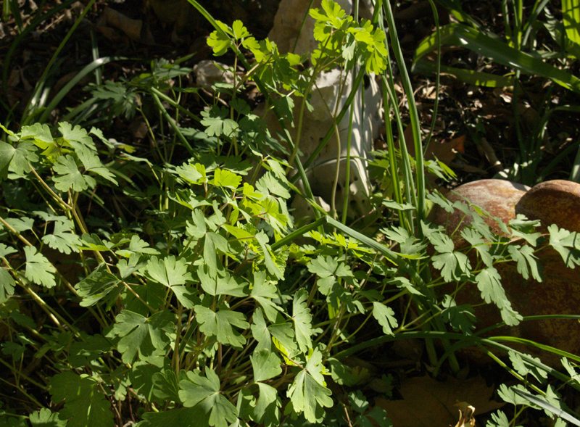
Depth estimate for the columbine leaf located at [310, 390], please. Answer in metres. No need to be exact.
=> Its depth is about 0.53 metres.
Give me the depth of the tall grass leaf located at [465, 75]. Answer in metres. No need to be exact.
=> That's 0.94 metres.
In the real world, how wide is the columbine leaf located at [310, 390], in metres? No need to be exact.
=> Just about 0.04 metres.
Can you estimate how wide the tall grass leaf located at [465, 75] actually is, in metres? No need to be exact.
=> That'd be about 0.02 metres.
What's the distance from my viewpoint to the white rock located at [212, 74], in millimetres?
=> 880 millimetres.
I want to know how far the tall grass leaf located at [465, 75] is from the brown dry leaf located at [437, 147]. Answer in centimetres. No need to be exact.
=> About 13 centimetres apart.
